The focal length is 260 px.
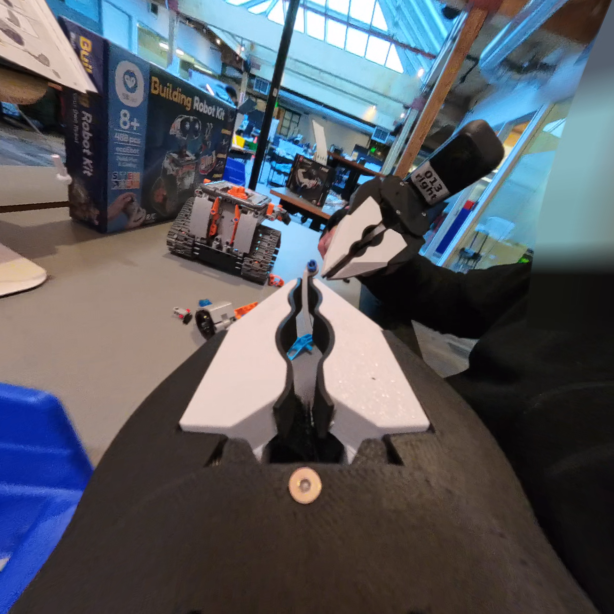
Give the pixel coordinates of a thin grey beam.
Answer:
(307, 299)

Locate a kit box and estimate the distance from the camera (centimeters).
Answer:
(133, 143), 35.3 centimeters

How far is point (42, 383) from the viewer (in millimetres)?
185

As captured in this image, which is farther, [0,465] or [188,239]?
[188,239]

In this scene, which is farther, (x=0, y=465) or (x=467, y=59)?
(x=467, y=59)

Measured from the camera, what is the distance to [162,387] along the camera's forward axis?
73 mm

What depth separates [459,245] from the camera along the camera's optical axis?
13.532ft

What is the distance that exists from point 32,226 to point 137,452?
0.443 meters

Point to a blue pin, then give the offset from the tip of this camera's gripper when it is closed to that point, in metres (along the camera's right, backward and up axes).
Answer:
(311, 264), offset (0.003, 0.007, 0.008)

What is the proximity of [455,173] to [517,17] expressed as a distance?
4.045m

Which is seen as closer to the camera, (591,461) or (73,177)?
(591,461)

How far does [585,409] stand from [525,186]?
466.6 centimetres

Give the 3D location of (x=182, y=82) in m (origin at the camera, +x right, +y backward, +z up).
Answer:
(-0.185, -0.384, 0.335)

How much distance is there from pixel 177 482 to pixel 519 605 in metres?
0.057

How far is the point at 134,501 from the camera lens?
50 millimetres

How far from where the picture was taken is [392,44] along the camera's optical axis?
14.772 ft

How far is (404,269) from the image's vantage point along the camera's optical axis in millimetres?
413

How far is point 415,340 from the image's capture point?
1.366 feet

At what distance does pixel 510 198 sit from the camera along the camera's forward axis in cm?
367.3

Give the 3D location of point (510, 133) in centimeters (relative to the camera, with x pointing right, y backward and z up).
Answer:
(311.2, -394.4, 265.2)
